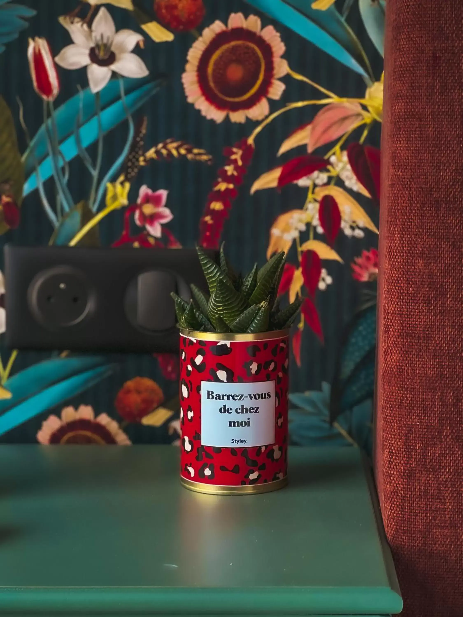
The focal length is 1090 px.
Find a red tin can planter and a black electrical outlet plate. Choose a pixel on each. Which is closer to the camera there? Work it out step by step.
Red tin can planter: at (234, 412), depth: about 70.5 cm
Black electrical outlet plate: at (97, 297), depth: about 81.4 cm
Depths: 70.5 < 81.4
Closer to the camera: red tin can planter
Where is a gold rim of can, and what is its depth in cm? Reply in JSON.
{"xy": [234, 336], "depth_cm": 70.7}
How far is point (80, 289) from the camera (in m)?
0.814
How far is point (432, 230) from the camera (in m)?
0.642
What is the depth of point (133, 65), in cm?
81.8
